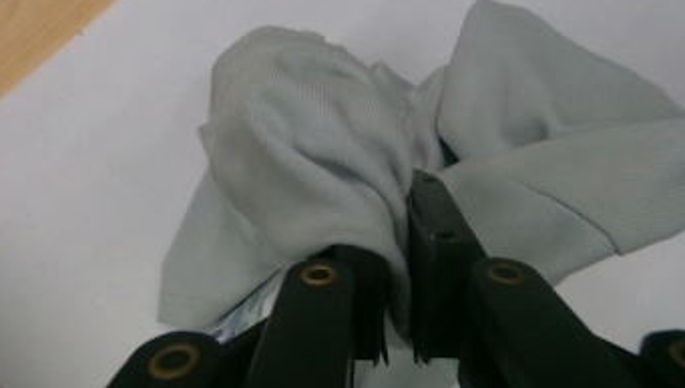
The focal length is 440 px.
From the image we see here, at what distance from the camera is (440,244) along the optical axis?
0.253ft

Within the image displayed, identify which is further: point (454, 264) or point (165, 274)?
point (165, 274)

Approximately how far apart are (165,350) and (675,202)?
12.6 cm

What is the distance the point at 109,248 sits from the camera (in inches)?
11.19

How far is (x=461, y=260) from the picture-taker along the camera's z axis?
0.077 m

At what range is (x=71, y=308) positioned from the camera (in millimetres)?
277

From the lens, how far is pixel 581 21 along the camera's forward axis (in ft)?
1.000

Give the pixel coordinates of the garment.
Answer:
(535,159)

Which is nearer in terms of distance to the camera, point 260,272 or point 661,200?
point 661,200

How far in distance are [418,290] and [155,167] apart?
0.256 meters

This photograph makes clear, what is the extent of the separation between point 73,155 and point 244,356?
293 millimetres

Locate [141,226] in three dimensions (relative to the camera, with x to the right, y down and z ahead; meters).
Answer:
(-0.132, 0.021, 0.286)

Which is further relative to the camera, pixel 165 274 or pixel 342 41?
pixel 342 41

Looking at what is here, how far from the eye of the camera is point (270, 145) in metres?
0.087

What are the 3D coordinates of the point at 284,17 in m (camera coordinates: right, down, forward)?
(-0.043, -0.129, 0.314)

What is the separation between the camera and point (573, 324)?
58mm

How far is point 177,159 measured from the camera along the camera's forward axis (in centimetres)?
29.5

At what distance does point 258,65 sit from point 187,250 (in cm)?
20.5
